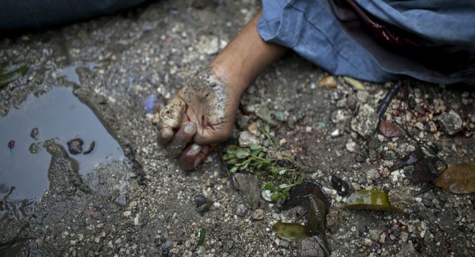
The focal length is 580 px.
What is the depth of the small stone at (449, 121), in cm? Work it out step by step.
Edge pixels: (442, 112), (458, 132)
Physical span: about 3.4 cm
Apparent span = sqrt((458 - 442)^2 + (132 - 112)^2) = 26 px
Distance = focal length * physical span / apparent span = 580 * 3.4 / 26 = 75.8 cm
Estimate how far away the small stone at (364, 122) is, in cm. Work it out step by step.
Edge pixels: (373, 108), (358, 133)
Physical span: about 4.0 cm
Apparent span = sqrt((373 - 358)^2 + (133 - 108)^2) = 29 px
Distance = focal length * physical span / apparent span = 580 * 4.0 / 29 = 80.0 cm
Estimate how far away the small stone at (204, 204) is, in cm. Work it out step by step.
Edge pixels: (194, 202), (213, 202)
Physical span: about 2.4 cm
Apparent span = 213 - 194 = 19 px
Distance = focal length * physical span / apparent span = 580 * 2.4 / 19 = 73.3 cm
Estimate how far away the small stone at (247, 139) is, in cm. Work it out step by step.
Edge pixels: (238, 140), (259, 140)
Physical span: about 2.9 cm
Apparent span = 259 - 238 = 21 px
Distance = focal length * physical span / apparent span = 580 * 2.9 / 21 = 80.1 cm
